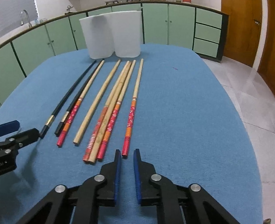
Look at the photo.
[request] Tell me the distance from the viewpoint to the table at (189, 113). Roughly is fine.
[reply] 0.16 m
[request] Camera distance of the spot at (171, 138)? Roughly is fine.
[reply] 0.14 m
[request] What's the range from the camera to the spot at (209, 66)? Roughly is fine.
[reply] 1.40 m
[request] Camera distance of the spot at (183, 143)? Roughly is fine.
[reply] 0.13 m
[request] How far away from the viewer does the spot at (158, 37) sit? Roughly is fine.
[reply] 1.62 m
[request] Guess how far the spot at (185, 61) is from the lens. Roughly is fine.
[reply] 0.28 m
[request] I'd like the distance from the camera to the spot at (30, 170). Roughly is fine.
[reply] 0.11 m
